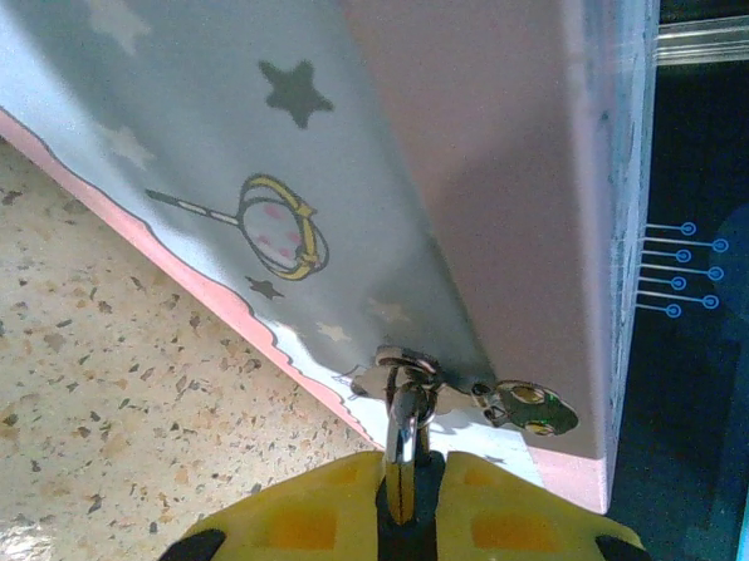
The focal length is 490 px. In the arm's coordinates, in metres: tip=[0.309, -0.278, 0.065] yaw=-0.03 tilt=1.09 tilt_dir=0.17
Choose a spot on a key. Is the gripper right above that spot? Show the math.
Key: pixel (402, 442)
Spot straight below the gripper: (212, 410)
Gap right in the image ≈ -0.014 m (measured parallel to the ground, though from here the point appears right of the landing spot)
Gap up in the image ≈ 0.019 m (measured parallel to the ground, though from here the point appears below the landing spot)
Image right, in the arm's axes = (cos(yaw), sin(yaw)) = (cos(-0.03), sin(-0.03)) = (1.000, -0.030)
Image up, in the arm's axes = (-sin(yaw), cos(yaw)) = (0.030, 1.000)
Move = gap right · image right + gap up · image up = -0.014 · (1.000, -0.030) + 0.019 · (0.030, 1.000) = (-0.013, 0.019) m
Goal = tip + move = (0.309, -0.278) + (-0.013, 0.019) = (0.296, -0.259) m
Length of the move = √((-0.013)² + 0.019²) = 0.023 m
Lined up (within 0.02 m)? 0.023 ≥ 0.02, so no
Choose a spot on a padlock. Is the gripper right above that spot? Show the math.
Padlock: pixel (529, 407)
Spot straight below the gripper: (212, 410)
Gap right in the image ≈ 0.001 m
Gap up in the image ≈ 0.021 m
Image right, in the arm's axes = (cos(yaw), sin(yaw)) = (cos(-0.03), sin(-0.03)) = (1.000, -0.030)
Image up, in the arm's axes = (-sin(yaw), cos(yaw)) = (0.030, 1.000)
Move = gap right · image right + gap up · image up = 0.001 · (1.000, -0.030) + 0.021 · (0.030, 1.000) = (0.002, 0.021) m
Goal = tip + move = (0.309, -0.278) + (0.002, 0.021) = (0.311, -0.257) m
Length of the move = √(0.002² + 0.021²) = 0.021 m
Lined up (within 0.02 m)? 0.021 ≥ 0.02, so no
